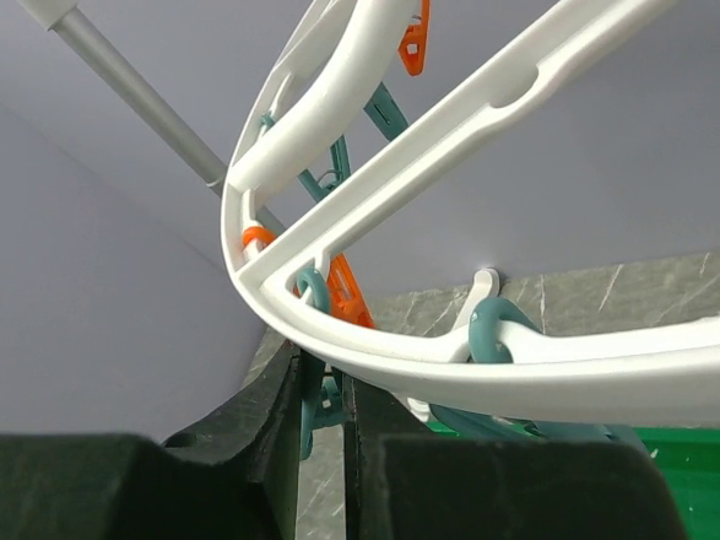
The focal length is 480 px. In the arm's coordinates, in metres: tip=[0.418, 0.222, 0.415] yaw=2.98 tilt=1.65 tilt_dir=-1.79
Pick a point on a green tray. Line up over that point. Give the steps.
Green tray: pixel (688, 454)
Where the gripper would land: (324, 351)
Error right in the picture ≈ 0.070 m
Error up in the picture ≈ 0.090 m (measured parallel to the ground, though from here the point appears below the landing spot)
Picture right, in the arm's axes = (cos(yaw), sin(yaw)) = (cos(2.98), sin(2.98)) = (-0.987, 0.161)
Picture up, in the arm's axes = (-sin(yaw), cos(yaw)) = (-0.161, -0.987)
Move = error right × picture right + error up × picture up = 0.070 × (-0.987, 0.161) + 0.090 × (-0.161, -0.987) = (-0.084, -0.078) m
Goal = tip + move = (0.418, 0.222) + (-0.084, -0.078) = (0.334, 0.144) m
Distance to move = √((-0.084)² + (-0.078)²) = 0.115 m
Lined up before moving (within 0.02 m)? 0.115 ≥ 0.02, so no
